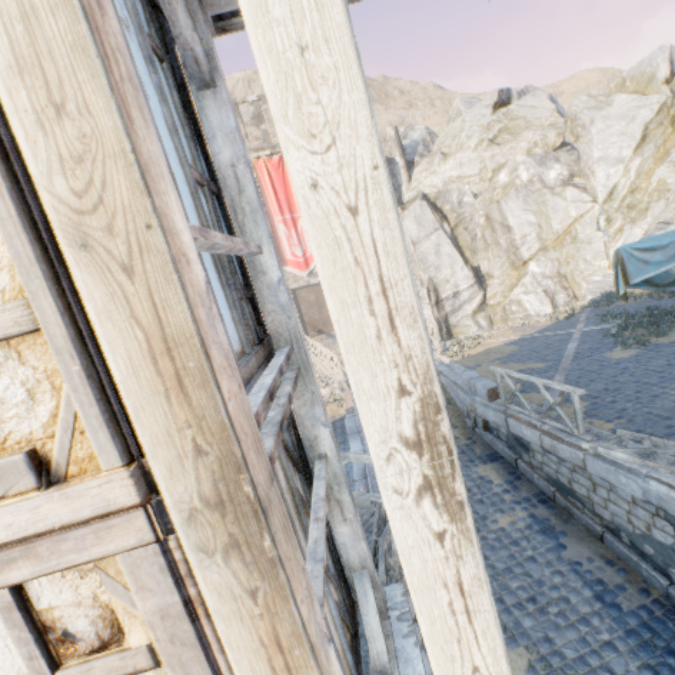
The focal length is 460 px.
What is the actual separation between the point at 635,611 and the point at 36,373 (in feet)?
30.2

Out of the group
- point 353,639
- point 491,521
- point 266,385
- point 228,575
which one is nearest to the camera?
point 228,575

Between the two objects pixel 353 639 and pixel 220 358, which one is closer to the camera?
pixel 220 358

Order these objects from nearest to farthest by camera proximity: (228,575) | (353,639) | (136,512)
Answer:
(228,575) → (136,512) → (353,639)

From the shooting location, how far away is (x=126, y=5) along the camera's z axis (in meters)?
3.14

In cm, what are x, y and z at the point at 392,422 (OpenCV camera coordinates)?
(17, 25, 133)

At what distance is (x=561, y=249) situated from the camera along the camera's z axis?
29.8 meters

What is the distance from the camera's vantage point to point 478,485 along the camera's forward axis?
1089 cm

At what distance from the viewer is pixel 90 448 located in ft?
4.98

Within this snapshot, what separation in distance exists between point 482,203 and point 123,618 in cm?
3808

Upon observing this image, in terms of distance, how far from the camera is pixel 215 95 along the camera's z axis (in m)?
3.79

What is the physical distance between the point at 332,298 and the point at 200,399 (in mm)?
461

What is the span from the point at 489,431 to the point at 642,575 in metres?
5.24

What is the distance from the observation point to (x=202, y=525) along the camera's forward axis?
4.43ft

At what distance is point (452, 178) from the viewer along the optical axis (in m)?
37.6

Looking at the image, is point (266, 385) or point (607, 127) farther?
point (607, 127)

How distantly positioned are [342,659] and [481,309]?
3331 centimetres

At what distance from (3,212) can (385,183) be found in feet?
3.49

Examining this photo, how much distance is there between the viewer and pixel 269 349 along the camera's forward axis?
4236mm

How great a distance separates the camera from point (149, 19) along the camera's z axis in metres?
3.60

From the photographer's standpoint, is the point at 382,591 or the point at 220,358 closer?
the point at 220,358

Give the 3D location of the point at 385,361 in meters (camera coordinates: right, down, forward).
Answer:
(0.14, 0.07, 1.30)

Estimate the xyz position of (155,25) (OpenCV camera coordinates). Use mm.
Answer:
(-1310, -2270, 3623)
